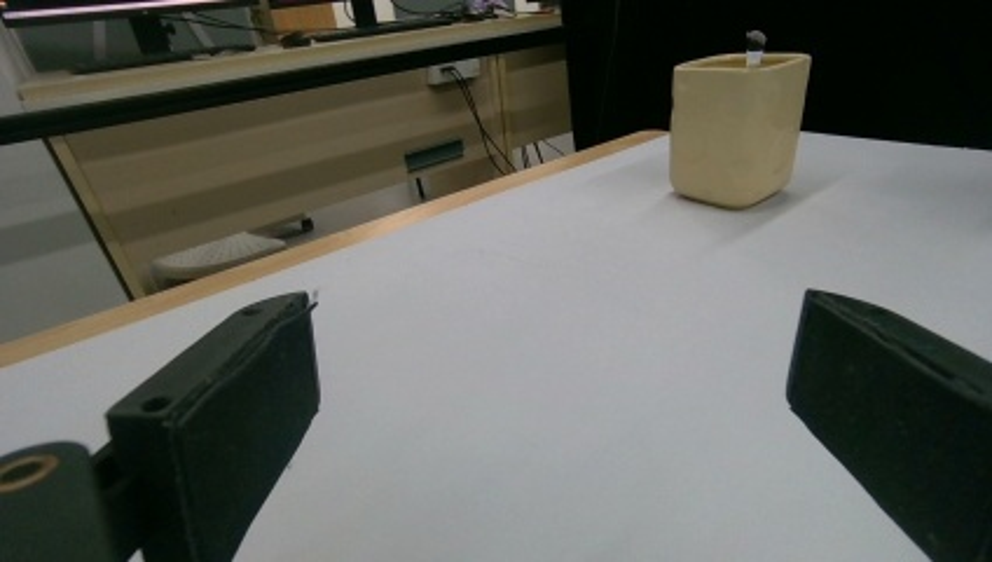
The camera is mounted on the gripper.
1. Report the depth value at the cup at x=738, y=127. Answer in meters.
0.381 meters.
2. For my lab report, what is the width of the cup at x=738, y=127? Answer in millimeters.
99 millimeters, roughly.
